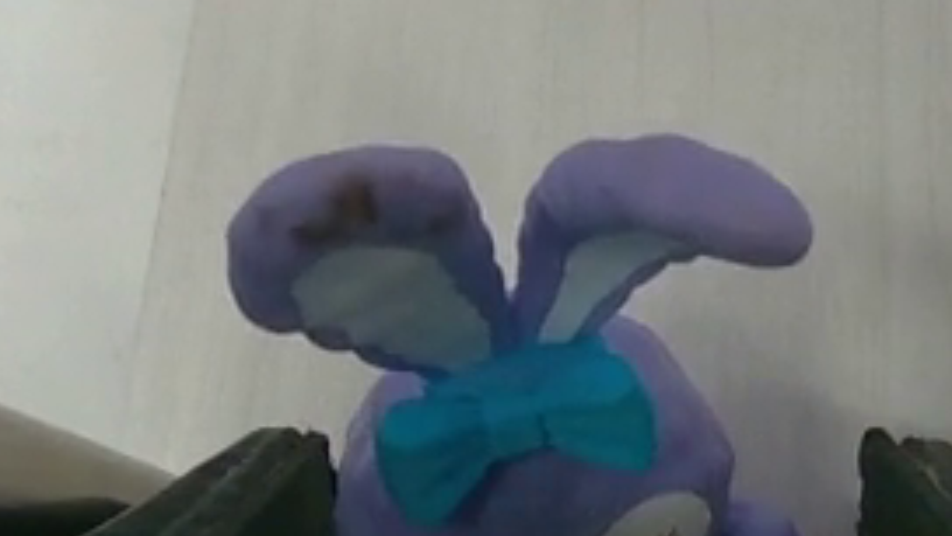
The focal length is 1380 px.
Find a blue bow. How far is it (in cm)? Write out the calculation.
Pixel: (575, 397)
Opposite edges: (379, 466), (642, 392)
Span in pixels = sqrt((642 - 379)**2 + (466 - 392)**2) = 273 px
Actual span ~ 2.1 cm
Depth = focal length * actual span / span in pixels = 1380 * 2.1 / 273 = 10.6 cm
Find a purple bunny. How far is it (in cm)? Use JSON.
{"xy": [533, 481], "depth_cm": 11.0}
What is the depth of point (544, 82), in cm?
18.5
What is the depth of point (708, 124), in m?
0.177
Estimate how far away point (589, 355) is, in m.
0.108
